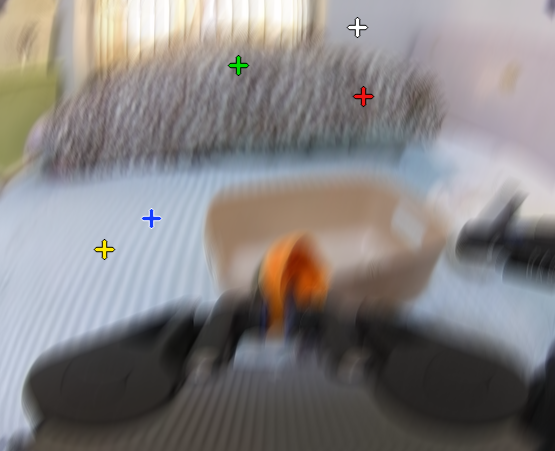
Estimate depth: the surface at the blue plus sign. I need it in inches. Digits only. 19.2
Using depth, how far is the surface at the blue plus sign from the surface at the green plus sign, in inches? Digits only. 19.4
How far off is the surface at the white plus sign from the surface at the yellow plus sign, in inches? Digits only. 60.3
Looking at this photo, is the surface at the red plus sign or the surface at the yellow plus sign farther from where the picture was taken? surface at the red plus sign
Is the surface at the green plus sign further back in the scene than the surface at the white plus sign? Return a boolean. false
